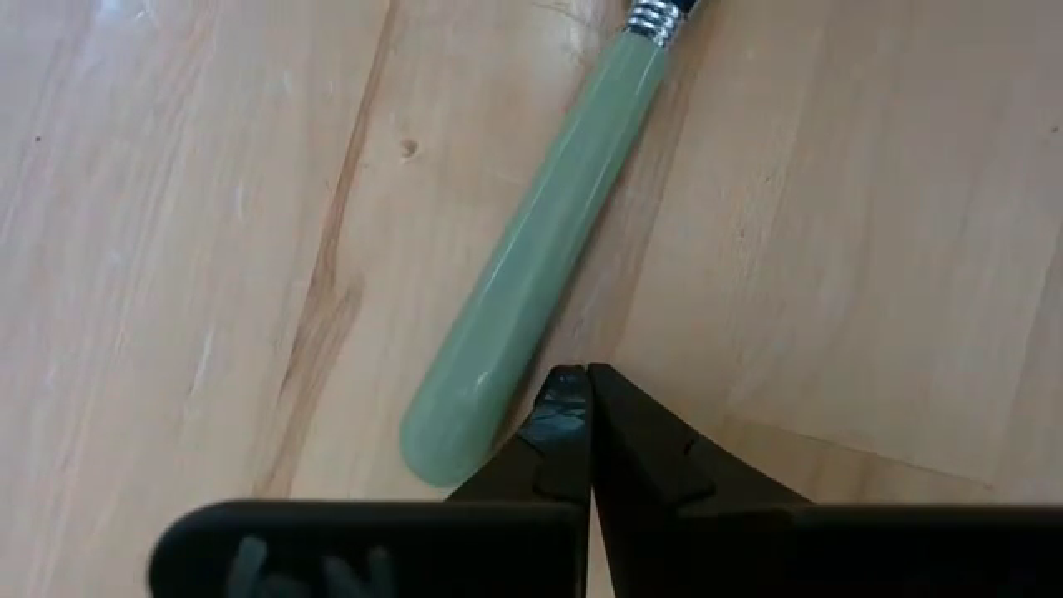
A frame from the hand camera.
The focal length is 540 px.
Measure the green handle at (455, 414) for me, longest side.
approximately 9.3 cm

